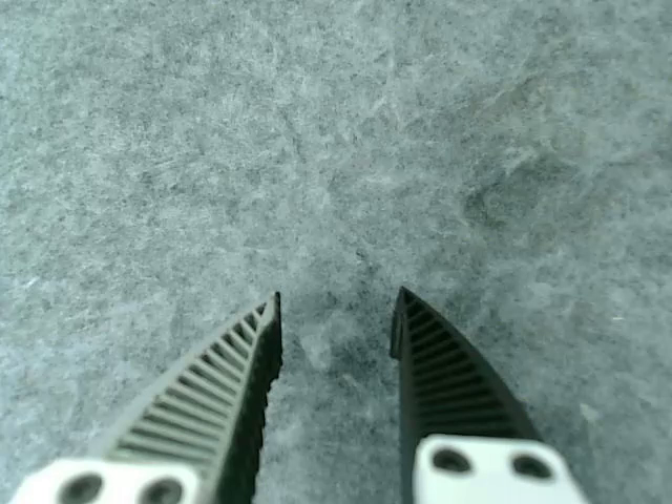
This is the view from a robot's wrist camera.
I need the actual distance from point <317, 364> to point <330, 425>, not the on-screen one. -> 0.7in
how far away is point <426, 153> from the camera in this shot -> 6.1in
Looking at this photo, what's the depth of point <330, 425>? -> 5.4in
What is the distance between point <562, 300> and point <282, 168>, measured point to point? -> 3.8in
Distance from camera to point <317, 364>: does it exceed 14in? Answer yes or no. -> no
Where along the depth axis is point <282, 168>, counting from the camera? -> 6.0in
How far into the scene is point <655, 274>, counting from the camera? -> 5.7in
Measure the straight-line distance from point <426, 153> to point <364, 453>. -> 3.7in
